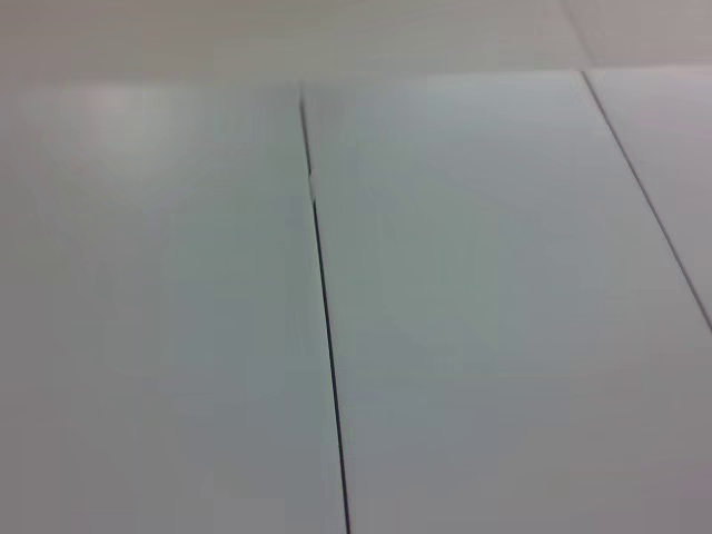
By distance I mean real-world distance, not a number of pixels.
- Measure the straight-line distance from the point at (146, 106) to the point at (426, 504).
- ~51.9 centimetres
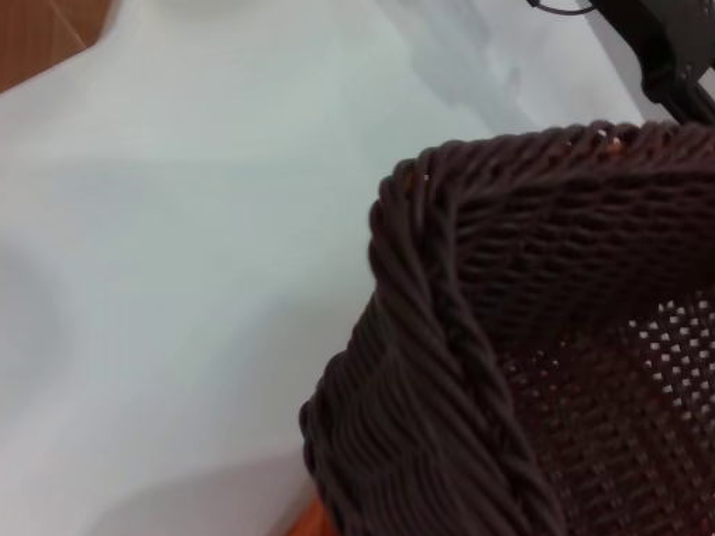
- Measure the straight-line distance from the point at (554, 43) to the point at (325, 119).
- ~27.9 centimetres
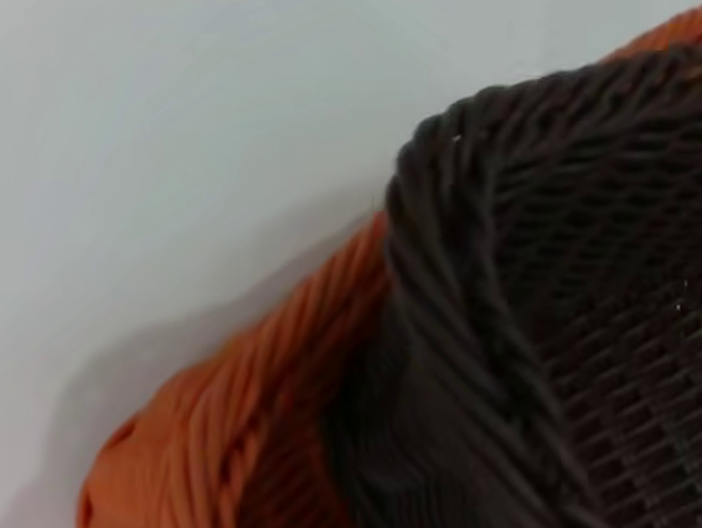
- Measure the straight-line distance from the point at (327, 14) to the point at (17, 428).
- ~16.7 centimetres
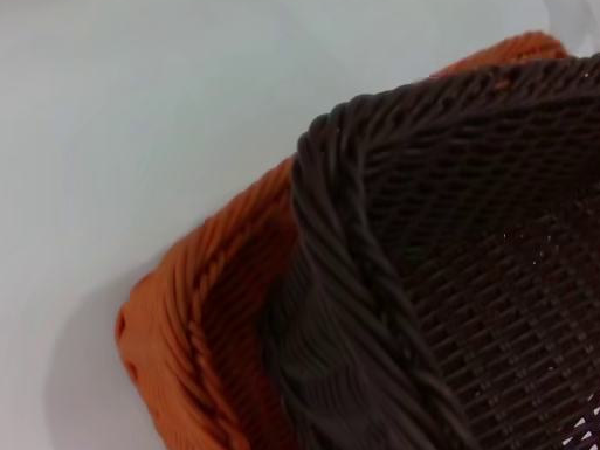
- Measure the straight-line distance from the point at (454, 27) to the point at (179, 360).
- ~32.3 centimetres
